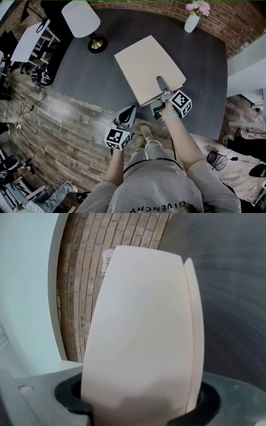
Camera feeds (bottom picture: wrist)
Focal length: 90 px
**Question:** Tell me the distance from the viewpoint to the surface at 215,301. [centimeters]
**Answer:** From the viewpoint of this photo, the surface at 215,301 is 10.0 cm away.

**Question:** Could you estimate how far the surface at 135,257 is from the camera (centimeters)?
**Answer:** From the lens, the surface at 135,257 is about 9.5 cm away.

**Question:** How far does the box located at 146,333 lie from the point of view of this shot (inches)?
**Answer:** In this image, the depth of the box located at 146,333 is roughly 2.8 in.

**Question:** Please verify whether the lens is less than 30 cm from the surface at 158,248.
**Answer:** No.

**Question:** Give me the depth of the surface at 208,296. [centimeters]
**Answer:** The camera sees the surface at 208,296 at a depth of 11.4 cm.

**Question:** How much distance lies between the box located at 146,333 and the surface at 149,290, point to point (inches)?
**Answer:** As the crow flies, the box located at 146,333 to the surface at 149,290 is 1.6 in.

